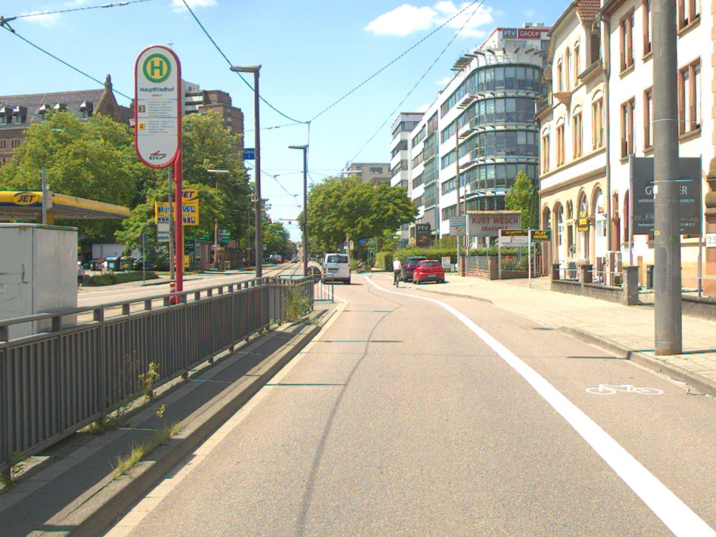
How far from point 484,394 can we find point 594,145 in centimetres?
3322

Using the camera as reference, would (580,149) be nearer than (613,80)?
No

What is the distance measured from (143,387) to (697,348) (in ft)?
30.0

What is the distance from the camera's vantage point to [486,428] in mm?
8071

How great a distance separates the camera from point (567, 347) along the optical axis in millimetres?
15552

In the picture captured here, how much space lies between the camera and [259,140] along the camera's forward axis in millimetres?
16695

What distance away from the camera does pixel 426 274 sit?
56.3m

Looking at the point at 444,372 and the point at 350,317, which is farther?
the point at 350,317

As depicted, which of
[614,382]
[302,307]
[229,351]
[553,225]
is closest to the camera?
[614,382]

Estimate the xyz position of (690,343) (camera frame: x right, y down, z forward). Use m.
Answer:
(5.36, 1.16, 14.35)

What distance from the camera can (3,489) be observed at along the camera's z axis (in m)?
5.53

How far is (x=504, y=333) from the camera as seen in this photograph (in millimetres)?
18262

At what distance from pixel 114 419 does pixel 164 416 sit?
1.24 ft

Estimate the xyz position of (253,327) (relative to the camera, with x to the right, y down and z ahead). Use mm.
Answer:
(-1669, 898, 14747)

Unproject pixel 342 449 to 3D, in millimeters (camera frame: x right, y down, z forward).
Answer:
(-123, 1376, 7305)

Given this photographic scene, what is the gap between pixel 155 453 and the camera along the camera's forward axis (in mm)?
6626

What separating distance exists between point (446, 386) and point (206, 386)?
2797mm

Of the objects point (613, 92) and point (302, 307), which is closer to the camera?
point (302, 307)

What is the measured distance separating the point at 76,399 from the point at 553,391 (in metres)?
5.62

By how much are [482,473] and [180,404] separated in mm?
3336

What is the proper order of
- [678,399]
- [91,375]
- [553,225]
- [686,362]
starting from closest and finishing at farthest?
[91,375]
[678,399]
[686,362]
[553,225]

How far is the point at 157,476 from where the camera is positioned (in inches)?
245

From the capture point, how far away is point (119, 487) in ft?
18.5
